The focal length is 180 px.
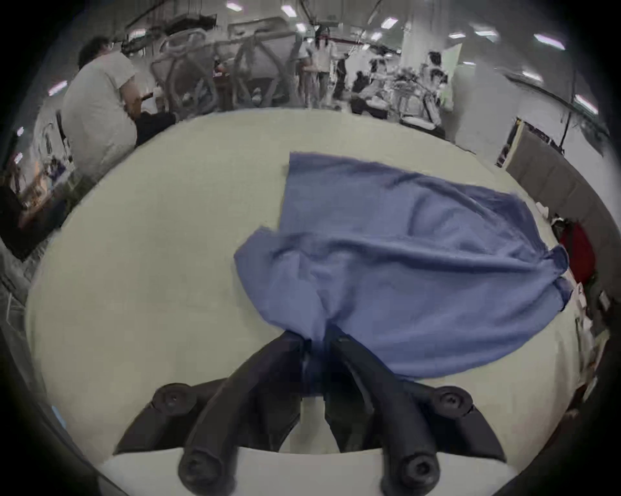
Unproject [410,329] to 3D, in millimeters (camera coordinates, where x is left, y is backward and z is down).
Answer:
(-83, -129, 68)

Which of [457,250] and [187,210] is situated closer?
[457,250]

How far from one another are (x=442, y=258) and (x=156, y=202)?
16.31 inches

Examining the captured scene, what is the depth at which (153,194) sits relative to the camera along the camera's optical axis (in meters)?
0.251

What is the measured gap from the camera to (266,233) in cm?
18.5

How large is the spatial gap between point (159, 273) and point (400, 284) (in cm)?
24.7

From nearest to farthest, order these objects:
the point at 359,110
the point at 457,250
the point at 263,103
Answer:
the point at 457,250, the point at 263,103, the point at 359,110

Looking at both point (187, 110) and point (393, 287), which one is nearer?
point (393, 287)

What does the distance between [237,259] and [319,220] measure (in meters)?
0.095

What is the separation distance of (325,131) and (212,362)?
1.814ft

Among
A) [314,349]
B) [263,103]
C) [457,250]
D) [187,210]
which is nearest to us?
[314,349]

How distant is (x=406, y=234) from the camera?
19.5 centimetres

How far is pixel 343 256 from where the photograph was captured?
6.44 inches

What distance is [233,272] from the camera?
166mm

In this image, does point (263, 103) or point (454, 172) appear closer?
point (454, 172)

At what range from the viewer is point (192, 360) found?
112mm

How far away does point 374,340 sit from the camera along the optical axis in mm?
126

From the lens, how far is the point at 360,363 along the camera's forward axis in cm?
6.9

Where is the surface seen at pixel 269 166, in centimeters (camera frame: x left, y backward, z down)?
(7.4, -30.0, -14.6)

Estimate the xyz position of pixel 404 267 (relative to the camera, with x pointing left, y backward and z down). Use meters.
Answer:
(-0.090, -0.162, 0.019)

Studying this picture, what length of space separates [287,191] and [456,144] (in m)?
3.310

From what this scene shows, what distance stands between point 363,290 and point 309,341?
2.72 inches

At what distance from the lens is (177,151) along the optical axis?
15.10 inches
